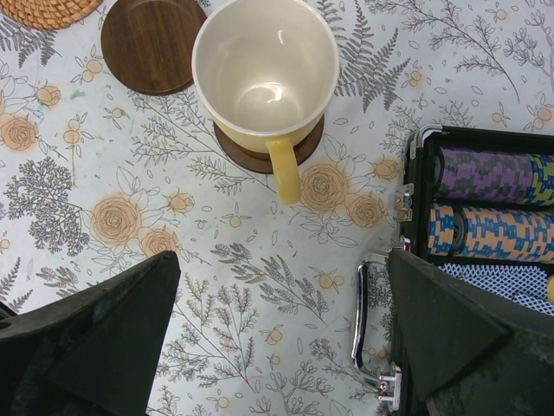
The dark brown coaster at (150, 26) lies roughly 0.255 metres from the fingertips.
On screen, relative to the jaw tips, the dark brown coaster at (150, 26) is higher.
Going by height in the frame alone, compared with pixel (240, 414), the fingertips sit higher.
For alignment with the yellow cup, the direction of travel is left.
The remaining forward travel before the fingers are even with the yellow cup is 0.166 metres.
